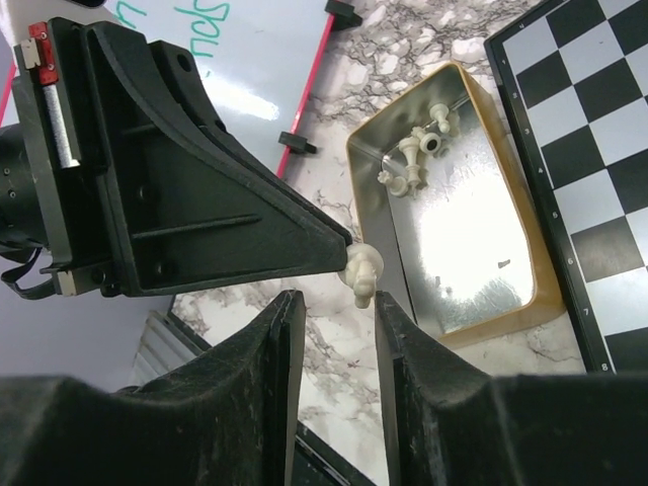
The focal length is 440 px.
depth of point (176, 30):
473 millimeters.
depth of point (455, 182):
345 millimeters.
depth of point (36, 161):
161 millimeters.
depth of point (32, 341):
621 millimeters.
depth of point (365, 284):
155 millimeters.
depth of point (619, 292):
234 millimeters.
